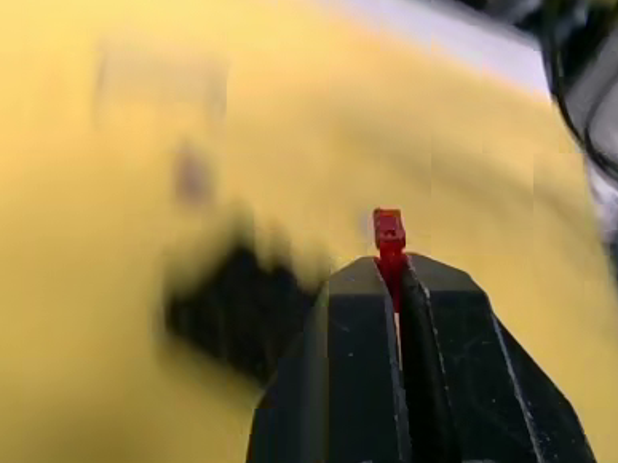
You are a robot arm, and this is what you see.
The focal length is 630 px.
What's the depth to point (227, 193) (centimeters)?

29.8

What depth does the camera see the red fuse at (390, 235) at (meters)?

0.101

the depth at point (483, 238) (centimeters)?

33.1

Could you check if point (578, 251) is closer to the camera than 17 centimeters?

Nope

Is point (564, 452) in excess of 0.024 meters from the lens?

Yep

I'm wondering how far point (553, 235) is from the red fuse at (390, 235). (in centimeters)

28.7

